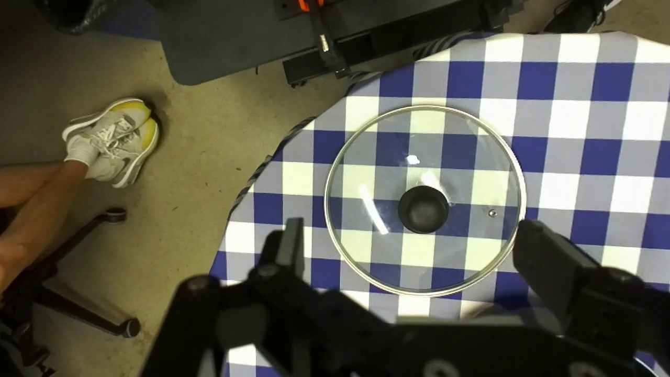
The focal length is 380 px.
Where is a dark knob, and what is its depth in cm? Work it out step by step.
Position in the image: (424, 204)
Opposite edges: (398, 209), (448, 209)
Size in pixels = 448 − 398 = 50 px
Real size ≈ 5.8 cm
Distance from the camera = focal length × real size ÷ size in pixels = 380 × 5.8 ÷ 50 = 44.1 cm
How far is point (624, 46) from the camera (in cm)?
43.1
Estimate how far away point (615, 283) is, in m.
0.110
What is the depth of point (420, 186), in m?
0.467
